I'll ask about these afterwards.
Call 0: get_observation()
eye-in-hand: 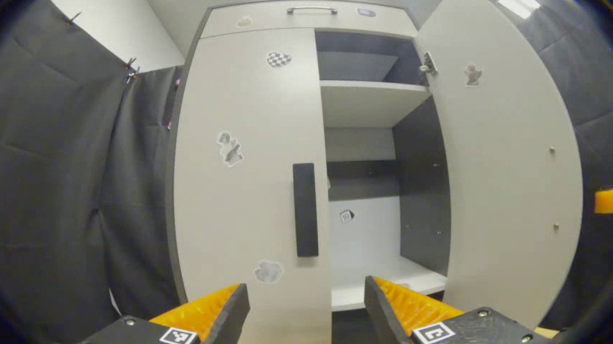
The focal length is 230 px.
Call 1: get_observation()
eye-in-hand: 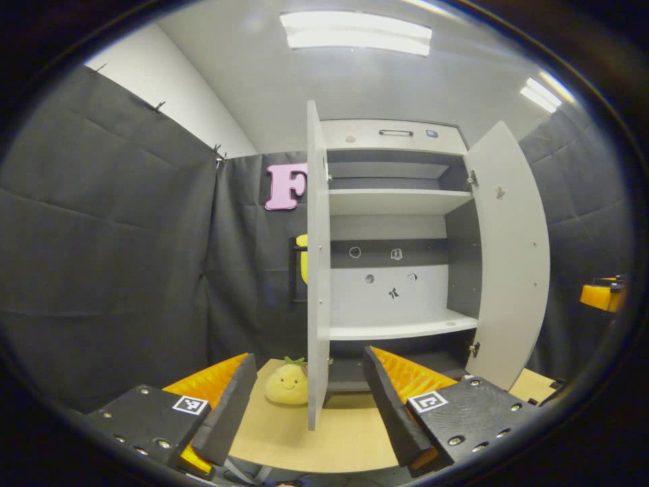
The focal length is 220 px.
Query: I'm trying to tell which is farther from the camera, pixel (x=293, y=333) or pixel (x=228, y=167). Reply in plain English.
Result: Pixel (x=228, y=167) is the more distant one.
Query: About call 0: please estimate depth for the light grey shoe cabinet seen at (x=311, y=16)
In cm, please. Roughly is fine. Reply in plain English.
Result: About 44 cm.
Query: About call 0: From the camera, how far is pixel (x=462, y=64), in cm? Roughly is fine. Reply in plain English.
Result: The depth is 30 cm.
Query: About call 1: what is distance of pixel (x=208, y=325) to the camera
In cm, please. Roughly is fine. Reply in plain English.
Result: Approximately 33 cm.
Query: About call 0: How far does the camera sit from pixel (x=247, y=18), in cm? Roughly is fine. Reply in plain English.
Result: It's 44 cm away.
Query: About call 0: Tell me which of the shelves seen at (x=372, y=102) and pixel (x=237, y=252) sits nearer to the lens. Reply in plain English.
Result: Pretty sure it's pixel (x=237, y=252).
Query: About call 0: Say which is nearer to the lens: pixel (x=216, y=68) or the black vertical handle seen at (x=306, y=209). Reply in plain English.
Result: I'd say the black vertical handle seen at (x=306, y=209).
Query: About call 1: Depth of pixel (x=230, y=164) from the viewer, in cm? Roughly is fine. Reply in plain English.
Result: Around 37 cm.
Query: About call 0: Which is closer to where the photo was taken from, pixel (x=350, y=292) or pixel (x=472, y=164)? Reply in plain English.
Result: The closer one is pixel (x=472, y=164).
